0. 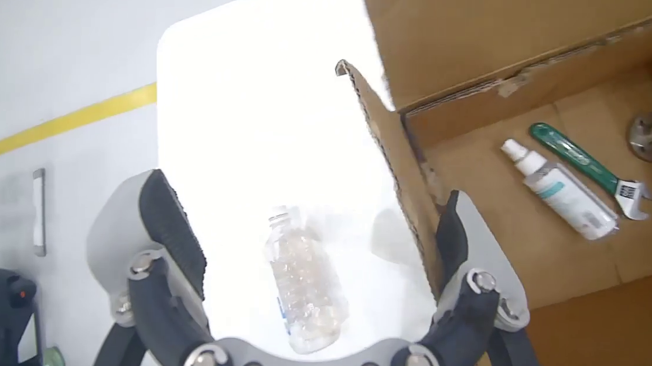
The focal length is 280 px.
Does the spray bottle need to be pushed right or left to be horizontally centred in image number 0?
Left
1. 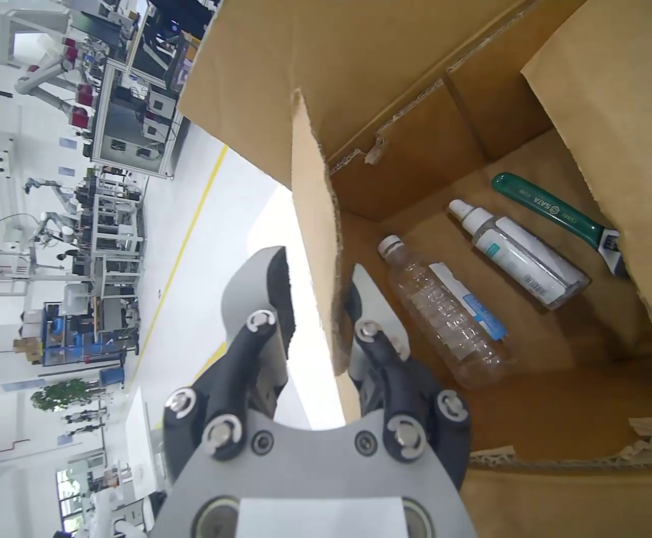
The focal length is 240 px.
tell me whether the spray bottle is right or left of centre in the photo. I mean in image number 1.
Right
